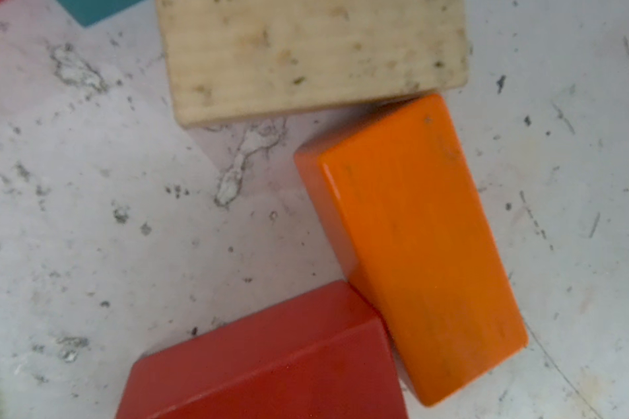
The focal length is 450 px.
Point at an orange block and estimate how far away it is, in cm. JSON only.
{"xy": [386, 176], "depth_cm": 9.1}
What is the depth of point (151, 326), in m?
0.112
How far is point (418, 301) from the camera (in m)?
0.096
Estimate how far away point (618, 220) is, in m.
0.143
